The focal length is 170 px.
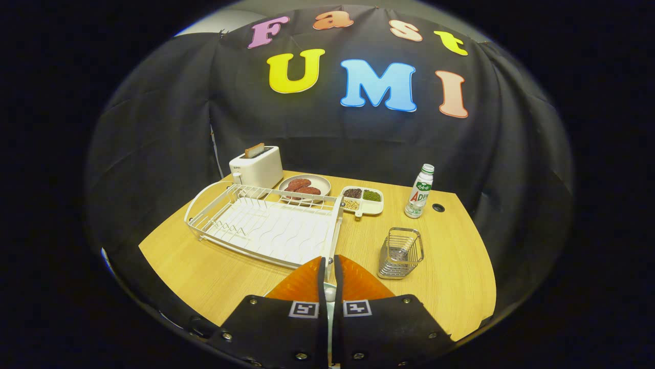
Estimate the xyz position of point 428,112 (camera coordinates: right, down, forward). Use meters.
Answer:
(0.443, -0.417, 0.600)

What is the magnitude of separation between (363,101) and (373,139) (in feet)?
0.699

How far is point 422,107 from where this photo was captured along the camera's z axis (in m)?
0.596

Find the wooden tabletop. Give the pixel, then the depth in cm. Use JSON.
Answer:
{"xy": [204, 266], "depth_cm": 29.9}

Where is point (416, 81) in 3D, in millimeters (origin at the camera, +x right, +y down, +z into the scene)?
(385, -574, 532)

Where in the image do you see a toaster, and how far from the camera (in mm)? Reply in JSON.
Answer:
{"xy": [256, 166], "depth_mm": 526}

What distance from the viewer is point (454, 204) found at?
1.884 ft

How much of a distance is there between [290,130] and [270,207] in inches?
19.26

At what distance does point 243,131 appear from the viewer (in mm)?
802

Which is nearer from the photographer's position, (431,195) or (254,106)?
(431,195)

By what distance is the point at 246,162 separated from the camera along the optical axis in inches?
20.00

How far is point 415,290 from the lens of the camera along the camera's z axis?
0.269 meters

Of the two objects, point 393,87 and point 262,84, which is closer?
point 393,87

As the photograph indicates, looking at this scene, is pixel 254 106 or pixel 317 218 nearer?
pixel 317 218

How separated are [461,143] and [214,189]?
121.8 centimetres

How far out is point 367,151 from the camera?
775 millimetres

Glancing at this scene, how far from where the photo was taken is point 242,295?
250mm

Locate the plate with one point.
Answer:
(330, 293)

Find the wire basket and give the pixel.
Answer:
(401, 252)

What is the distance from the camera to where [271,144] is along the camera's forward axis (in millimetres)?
831

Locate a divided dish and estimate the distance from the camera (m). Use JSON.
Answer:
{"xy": [362, 200], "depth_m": 0.581}

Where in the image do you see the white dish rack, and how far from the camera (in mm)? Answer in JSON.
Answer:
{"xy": [266, 225], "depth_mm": 445}

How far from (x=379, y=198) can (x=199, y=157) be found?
1.060 metres
